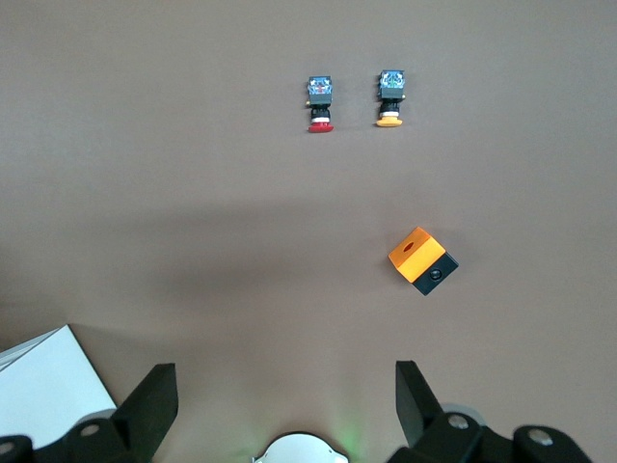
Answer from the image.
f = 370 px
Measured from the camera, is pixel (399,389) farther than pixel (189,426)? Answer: no
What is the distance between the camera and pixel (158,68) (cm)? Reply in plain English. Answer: Measured from the camera, pixel (158,68) is 57.0 cm away.
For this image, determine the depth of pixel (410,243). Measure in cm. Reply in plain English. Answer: Pixel (410,243) appears at a camera distance of 60.1 cm.
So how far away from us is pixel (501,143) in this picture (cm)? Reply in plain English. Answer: The distance from the camera to pixel (501,143) is 59.0 cm.
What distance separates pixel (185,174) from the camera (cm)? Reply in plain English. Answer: In camera coordinates, pixel (185,174) has a depth of 60.8 cm.
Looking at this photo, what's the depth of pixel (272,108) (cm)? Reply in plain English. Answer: The camera sees pixel (272,108) at a depth of 58.2 cm.
